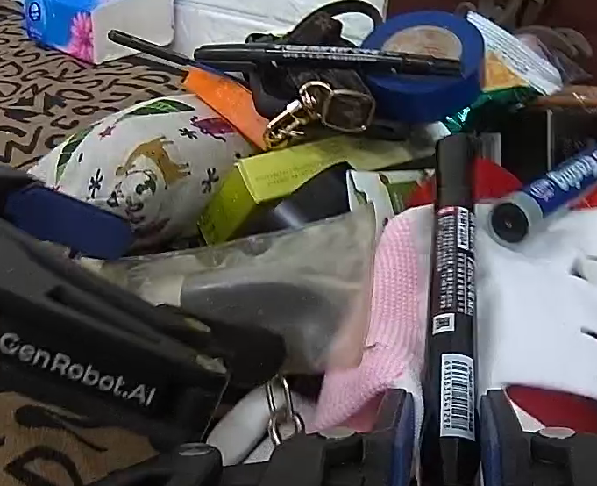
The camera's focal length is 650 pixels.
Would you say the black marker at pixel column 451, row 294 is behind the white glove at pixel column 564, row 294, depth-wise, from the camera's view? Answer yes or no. no
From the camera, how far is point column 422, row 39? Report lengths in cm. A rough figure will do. 28 cm
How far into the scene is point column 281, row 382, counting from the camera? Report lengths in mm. 215 mm
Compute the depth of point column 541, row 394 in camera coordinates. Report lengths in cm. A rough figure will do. 17 cm
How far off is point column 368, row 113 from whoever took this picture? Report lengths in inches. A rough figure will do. 10 in
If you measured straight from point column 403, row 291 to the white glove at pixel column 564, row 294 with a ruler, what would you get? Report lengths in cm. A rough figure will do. 5 cm
